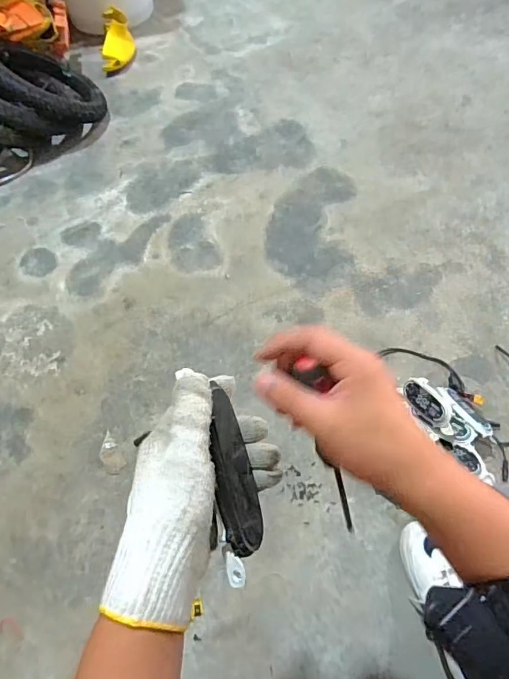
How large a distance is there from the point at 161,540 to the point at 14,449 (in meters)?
0.790

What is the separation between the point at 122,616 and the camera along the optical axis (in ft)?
0.918

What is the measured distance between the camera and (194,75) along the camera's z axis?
1.564 meters

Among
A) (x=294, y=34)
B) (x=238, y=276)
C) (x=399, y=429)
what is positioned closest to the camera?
(x=399, y=429)

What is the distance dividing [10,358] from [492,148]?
4.574ft

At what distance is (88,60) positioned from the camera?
1.583m

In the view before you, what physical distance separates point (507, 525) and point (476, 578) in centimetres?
4.1

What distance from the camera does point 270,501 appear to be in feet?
2.838

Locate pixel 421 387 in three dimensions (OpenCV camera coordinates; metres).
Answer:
(0.324, 0.092, 0.891)

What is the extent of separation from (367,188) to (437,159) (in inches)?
9.22

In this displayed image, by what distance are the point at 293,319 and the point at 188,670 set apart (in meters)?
0.675

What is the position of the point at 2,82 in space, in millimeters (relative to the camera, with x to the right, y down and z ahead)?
(-720, -732, 1285)

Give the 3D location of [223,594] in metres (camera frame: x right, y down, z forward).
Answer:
(-0.054, 0.436, 0.799)

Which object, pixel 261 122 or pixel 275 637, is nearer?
pixel 275 637

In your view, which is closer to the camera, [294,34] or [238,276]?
[238,276]

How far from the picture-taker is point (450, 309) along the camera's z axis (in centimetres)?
104.7

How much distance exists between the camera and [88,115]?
1435 mm

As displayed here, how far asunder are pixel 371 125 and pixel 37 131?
1.009 meters

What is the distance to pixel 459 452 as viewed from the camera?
0.829 metres

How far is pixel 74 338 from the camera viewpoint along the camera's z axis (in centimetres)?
107.6

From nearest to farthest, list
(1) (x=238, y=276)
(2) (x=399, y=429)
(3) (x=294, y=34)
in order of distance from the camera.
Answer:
(2) (x=399, y=429), (1) (x=238, y=276), (3) (x=294, y=34)

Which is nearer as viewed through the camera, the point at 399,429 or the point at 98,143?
the point at 399,429

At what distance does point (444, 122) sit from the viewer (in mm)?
1350
